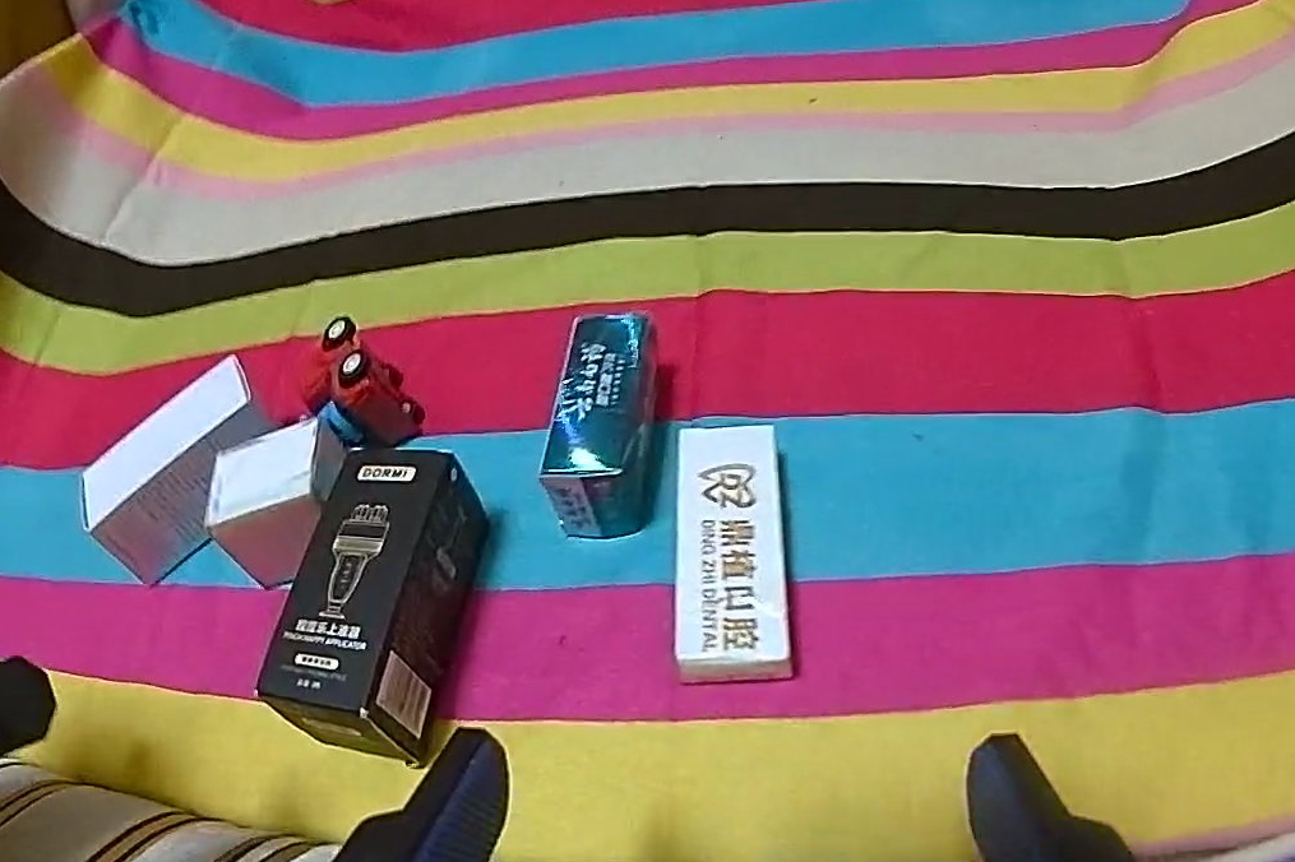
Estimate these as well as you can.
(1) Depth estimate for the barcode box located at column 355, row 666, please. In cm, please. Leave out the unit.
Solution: 17.9
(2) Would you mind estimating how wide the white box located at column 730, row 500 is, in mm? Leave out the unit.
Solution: 29
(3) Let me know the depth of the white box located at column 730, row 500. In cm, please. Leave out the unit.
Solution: 22.8
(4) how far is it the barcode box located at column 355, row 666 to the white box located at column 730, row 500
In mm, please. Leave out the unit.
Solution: 114
